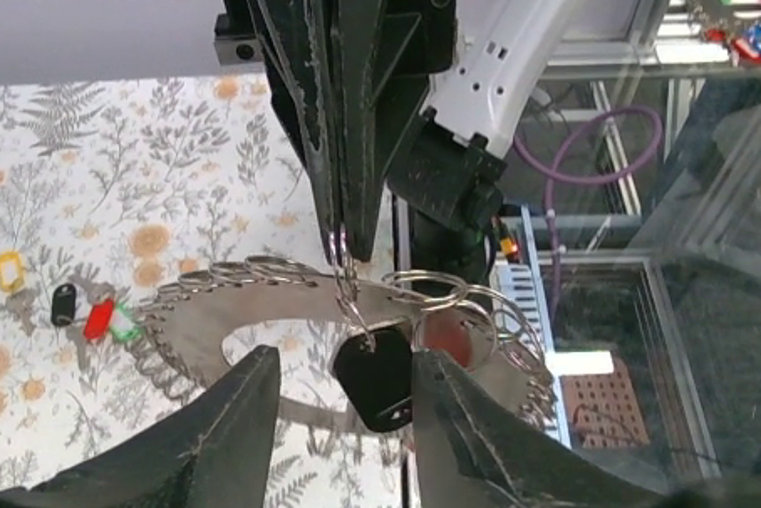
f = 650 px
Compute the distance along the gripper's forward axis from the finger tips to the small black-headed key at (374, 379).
Estimated 0.7 cm.
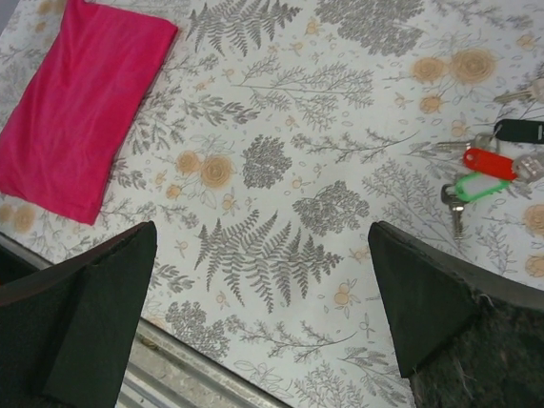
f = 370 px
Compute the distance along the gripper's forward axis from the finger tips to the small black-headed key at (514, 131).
Estimated 17.1 cm.
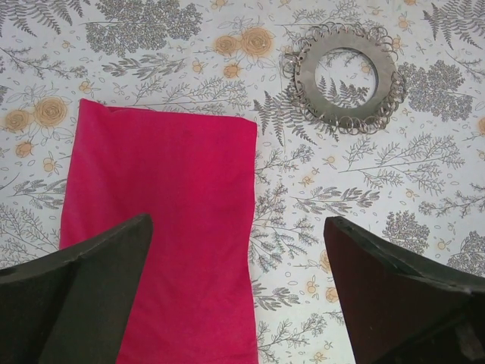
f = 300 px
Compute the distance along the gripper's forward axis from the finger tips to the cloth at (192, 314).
Estimated 1.3 cm.
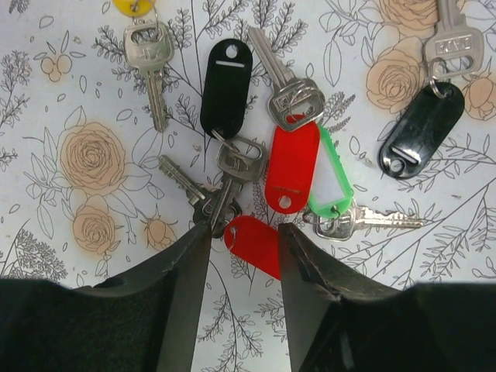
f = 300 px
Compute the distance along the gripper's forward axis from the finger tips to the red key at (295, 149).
Estimated 2.6 cm.
